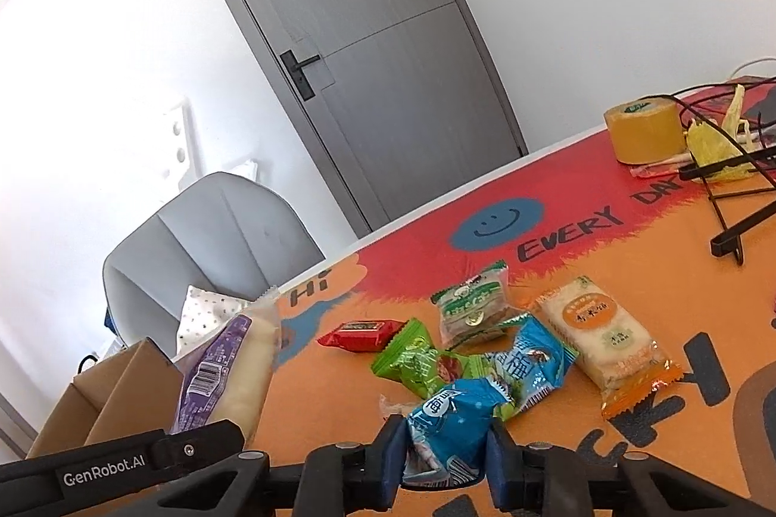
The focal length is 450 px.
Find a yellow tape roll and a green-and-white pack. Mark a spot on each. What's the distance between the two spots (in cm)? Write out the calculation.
Yellow tape roll: pixel (642, 129), depth ≈ 35.6 cm
Green-and-white pack: pixel (476, 308), depth ≈ 27.7 cm
Gap across the image ≈ 23.5 cm
Depth gap = 35.6 - 27.7 = 7.9 cm
Total distance = sqrt(gap across the image^2 + depth gap^2) = sqrt(23.5^2 + 7.9^2) = 24.8 cm
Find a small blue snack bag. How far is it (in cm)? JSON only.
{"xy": [452, 424], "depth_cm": 12.6}
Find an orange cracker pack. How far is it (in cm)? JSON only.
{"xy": [610, 343], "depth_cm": 20.7}
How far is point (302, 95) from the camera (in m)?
1.533
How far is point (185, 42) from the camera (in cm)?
128.2
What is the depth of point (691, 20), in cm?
57.8
